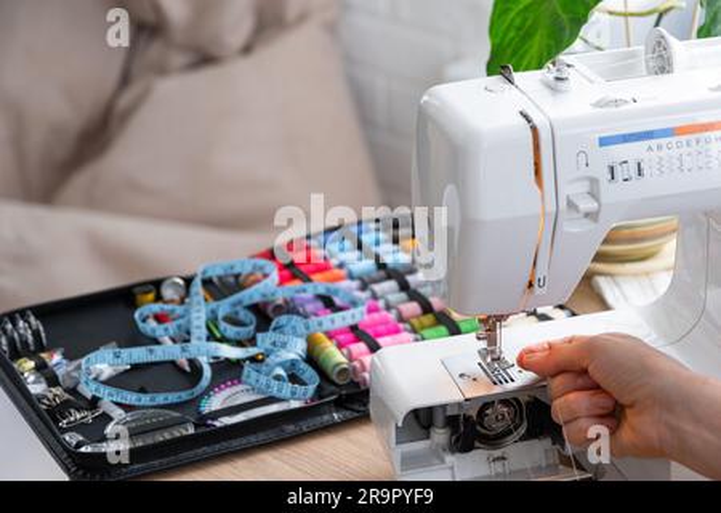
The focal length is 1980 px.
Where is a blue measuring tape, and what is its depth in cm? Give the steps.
Position in the image: (244, 327)
Endpoints: (84, 369), (362, 308)
Span in pixels = √((362 − 84)² + (369 − 308)²) = 285 px
True span ≈ 23.0 cm
Distance = focal length × true span ÷ span in pixels = 1980 × 23.0 ÷ 285 = 159.8 cm
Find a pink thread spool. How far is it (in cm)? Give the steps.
Position in the image: (383, 342)
Endpoints: (343, 353), (412, 335)
Span in pixels = √((412 − 343)² + (353 − 335)²) = 71 px
True span ≈ 5.6 cm
Distance = focal length × true span ÷ span in pixels = 1980 × 5.6 ÷ 71 = 156.2 cm
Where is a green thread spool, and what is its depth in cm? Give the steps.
Position in the image: (444, 331)
Endpoints: (422, 335), (479, 324)
Span in pixels = √((479 − 422)² + (335 − 324)²) = 58 px
True span ≈ 4.8 cm
Distance = focal length × true span ÷ span in pixels = 1980 × 4.8 ÷ 58 = 163.9 cm
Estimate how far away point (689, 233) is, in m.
1.433
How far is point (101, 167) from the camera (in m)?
1.939
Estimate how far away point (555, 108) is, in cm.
132.3
